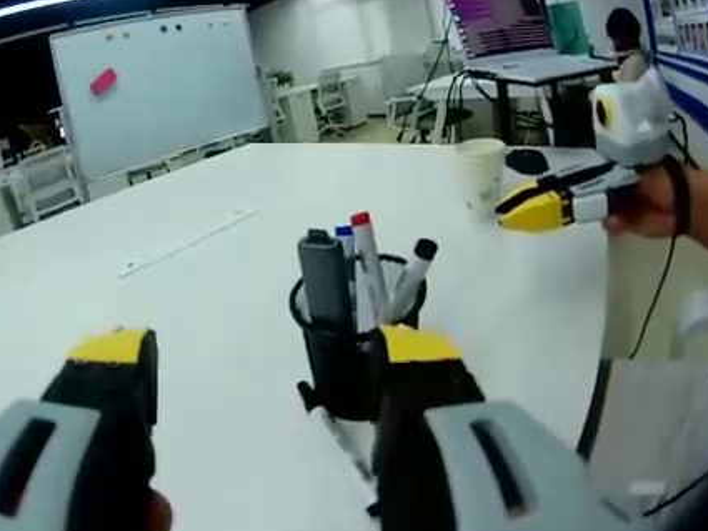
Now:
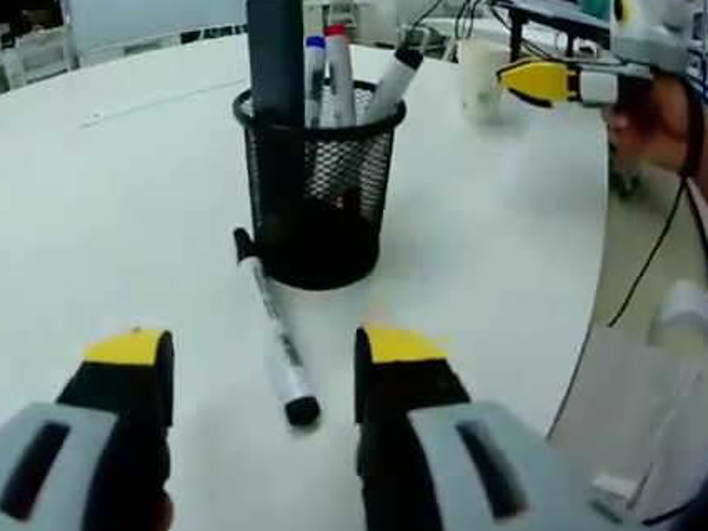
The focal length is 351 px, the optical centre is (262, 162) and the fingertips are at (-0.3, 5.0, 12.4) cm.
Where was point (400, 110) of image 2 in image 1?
[423, 287]
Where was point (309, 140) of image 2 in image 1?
[359, 340]
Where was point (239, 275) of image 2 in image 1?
[309, 423]
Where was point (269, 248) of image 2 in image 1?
[326, 390]
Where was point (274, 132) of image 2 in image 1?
[330, 337]
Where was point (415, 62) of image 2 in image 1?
[430, 253]
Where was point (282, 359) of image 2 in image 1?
[357, 479]
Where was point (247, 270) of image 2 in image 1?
[316, 418]
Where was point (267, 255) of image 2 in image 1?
[327, 398]
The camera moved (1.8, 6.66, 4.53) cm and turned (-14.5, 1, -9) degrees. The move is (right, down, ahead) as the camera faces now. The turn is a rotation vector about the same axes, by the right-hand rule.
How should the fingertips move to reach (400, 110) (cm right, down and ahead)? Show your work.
Same point in image 1: (423, 287)
Lens distortion: too large to triangulate
Depth by eye ≈ 16.0 cm
Right of the camera ≈ 6.7 cm
Down from the camera ≈ -2.5 cm
Offset = (right, down, depth) − fingertips = (6.7, -2.5, 16.0) − (-0.3, 5.0, 12.4) = (7.0, -7.5, 3.6) cm
Would closing now pinch that exact spot? no
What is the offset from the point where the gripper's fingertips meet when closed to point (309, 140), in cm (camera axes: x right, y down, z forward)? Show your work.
Same point in image 1: (359, 340)
Lens distortion: too large to triangulate
Depth by eye ≈ 14.2 cm
Right of the camera = (x − centre x) × depth / focal length = (309 − 262) × 14.2 / 351 = 1.9 cm
Down from the camera = (y − centre y) × depth / focal length = (140 − 162) × 14.2 / 351 = -0.9 cm
Offset = (right, down, depth) − fingertips = (1.9, -0.9, 14.2) − (-0.3, 5.0, 12.4) = (2.2, -5.9, 1.8) cm
Would closing now pinch that exact spot? no
